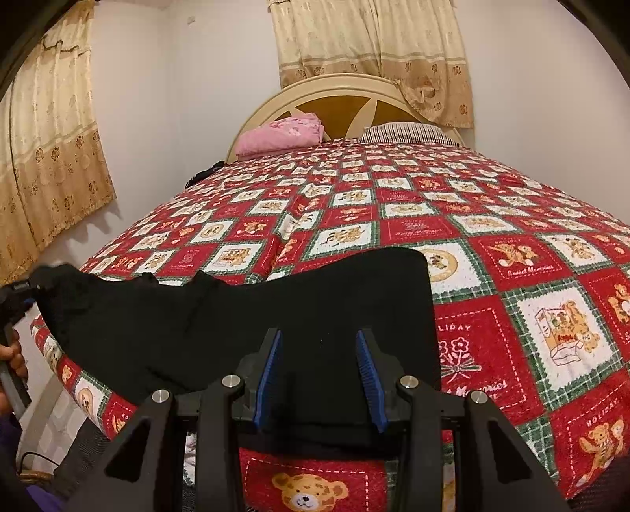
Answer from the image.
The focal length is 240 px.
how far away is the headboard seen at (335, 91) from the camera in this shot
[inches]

54.7 inches

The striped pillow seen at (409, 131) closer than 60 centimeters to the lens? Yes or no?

No

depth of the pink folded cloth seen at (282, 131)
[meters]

1.330 meters

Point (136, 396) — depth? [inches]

5.6 inches

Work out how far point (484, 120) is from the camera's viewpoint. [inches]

49.7 inches

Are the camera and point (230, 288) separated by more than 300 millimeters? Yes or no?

No

